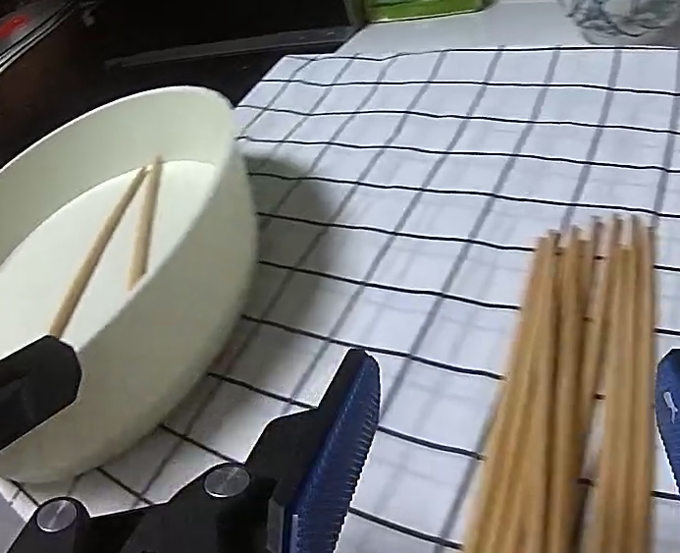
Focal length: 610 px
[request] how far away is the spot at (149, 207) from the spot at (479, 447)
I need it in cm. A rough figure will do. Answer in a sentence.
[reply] The spot at (149, 207) lies at a distance from the spot at (479, 447) of about 28cm.
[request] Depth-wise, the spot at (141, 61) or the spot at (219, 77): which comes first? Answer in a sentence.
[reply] In the comparison between the spot at (141, 61) and the spot at (219, 77), the closer to the camera is the spot at (219, 77).
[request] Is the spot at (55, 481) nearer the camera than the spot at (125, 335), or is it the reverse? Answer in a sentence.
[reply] Between the spot at (55, 481) and the spot at (125, 335), the lens is nearest to the spot at (125, 335).
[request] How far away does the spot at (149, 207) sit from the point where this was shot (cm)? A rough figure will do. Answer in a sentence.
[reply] The camera sees the spot at (149, 207) at a depth of 40cm.
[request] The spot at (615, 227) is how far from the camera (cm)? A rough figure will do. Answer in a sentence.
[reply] The range from the camera to the spot at (615, 227) is 28cm.
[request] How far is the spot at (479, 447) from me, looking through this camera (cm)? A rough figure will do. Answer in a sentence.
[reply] The spot at (479, 447) has a depth from the camera of 23cm.
